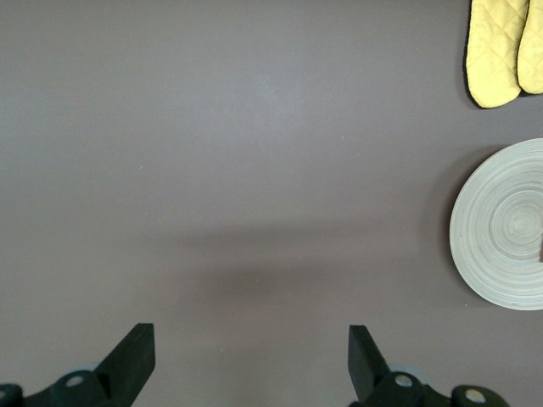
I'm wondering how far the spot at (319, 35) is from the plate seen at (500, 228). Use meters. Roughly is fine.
0.45 m
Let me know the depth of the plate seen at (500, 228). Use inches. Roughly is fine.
22 in
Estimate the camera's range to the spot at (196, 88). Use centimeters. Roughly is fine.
53 cm
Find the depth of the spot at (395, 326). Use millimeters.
610 mm
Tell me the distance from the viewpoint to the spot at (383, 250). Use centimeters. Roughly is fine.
59 cm
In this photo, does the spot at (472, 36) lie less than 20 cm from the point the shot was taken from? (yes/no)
no
